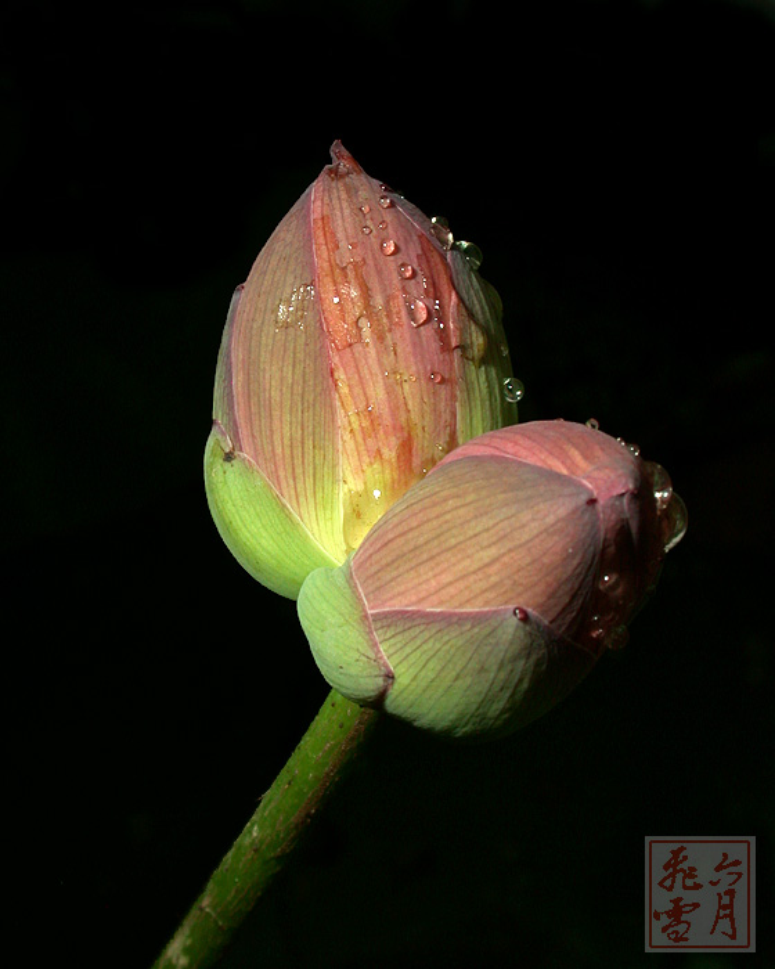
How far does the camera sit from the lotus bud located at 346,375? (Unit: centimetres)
About 31.3 cm.

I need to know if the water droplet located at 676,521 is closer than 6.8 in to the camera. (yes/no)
no

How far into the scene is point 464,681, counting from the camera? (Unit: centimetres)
Approximately 29.4 cm.

